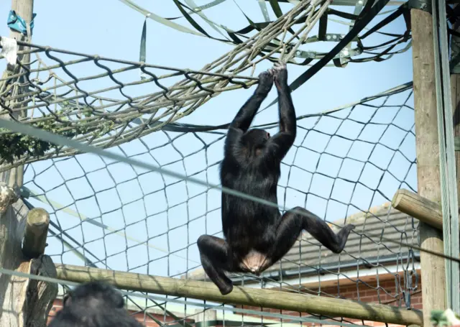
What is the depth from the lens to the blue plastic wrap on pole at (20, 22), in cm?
907.0
